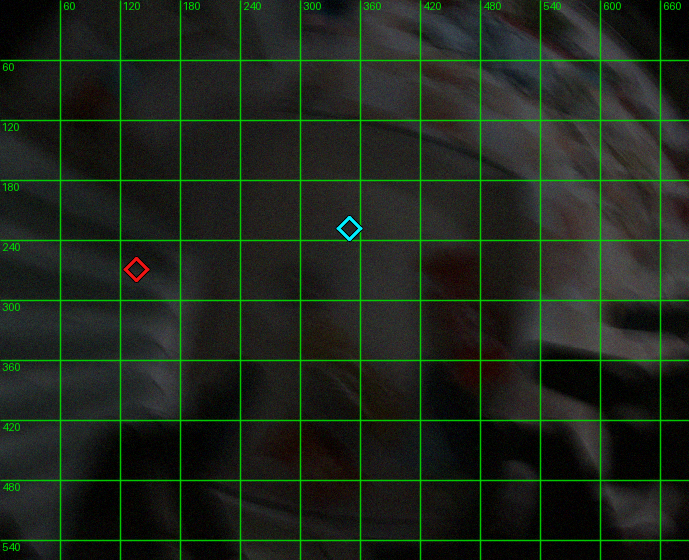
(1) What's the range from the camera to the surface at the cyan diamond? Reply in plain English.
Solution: Depth: 0.198 m.
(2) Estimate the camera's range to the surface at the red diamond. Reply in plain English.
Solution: It's roughly 0.581 m from the lens.
